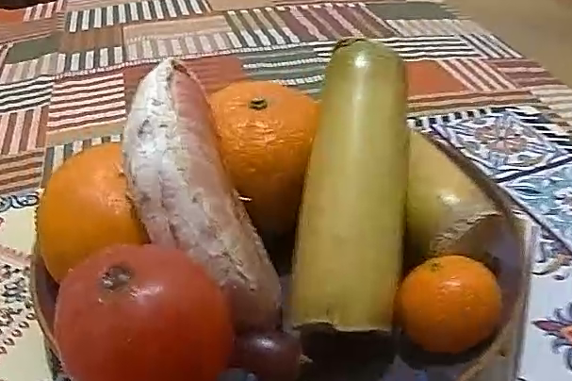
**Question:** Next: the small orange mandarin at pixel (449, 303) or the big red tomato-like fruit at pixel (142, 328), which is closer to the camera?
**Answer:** the big red tomato-like fruit

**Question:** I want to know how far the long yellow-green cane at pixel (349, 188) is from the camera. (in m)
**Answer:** 0.185 metres

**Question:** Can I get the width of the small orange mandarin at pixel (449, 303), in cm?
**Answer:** 3.6 centimetres

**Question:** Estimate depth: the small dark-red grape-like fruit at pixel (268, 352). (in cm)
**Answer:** 17.4 centimetres

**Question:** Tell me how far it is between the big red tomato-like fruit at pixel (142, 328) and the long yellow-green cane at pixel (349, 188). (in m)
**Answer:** 0.082 metres

